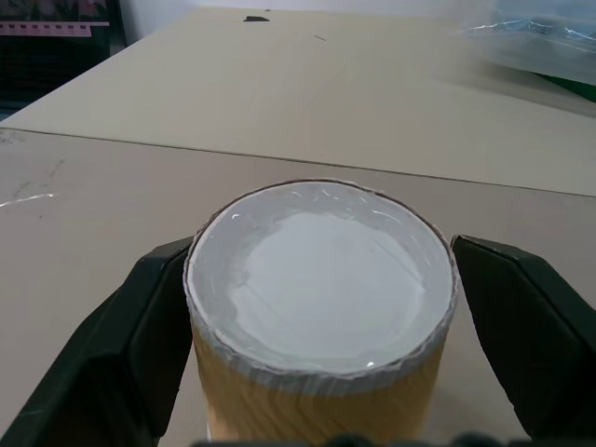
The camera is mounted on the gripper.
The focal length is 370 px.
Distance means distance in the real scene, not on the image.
Please determine how far apart the spot at x=242, y=277 and the spot at x=339, y=324 are. Use a full sentence.

As the crow flies, the spot at x=242, y=277 to the spot at x=339, y=324 is 2.0 centimetres.

Please determine how far apart the spot at x=594, y=210 and the spot at x=572, y=115 are. Use a full sentence.

As the crow flies, the spot at x=594, y=210 to the spot at x=572, y=115 is 14.2 centimetres.

Please determine how far apart the spot at x=414, y=279 and the spot at x=541, y=198 are. Use a full sentence.

As the crow flies, the spot at x=414, y=279 to the spot at x=541, y=198 is 19.7 centimetres.

